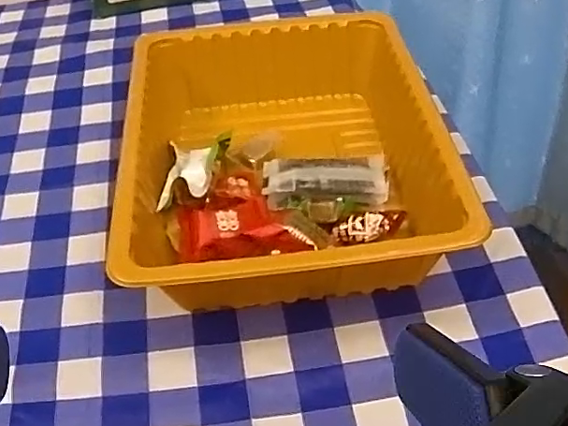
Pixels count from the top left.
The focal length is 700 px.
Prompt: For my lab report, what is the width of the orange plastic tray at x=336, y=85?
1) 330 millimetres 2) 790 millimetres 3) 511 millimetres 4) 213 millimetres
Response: 4

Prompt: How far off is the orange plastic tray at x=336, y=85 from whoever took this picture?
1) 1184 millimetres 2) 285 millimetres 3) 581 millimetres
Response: 3

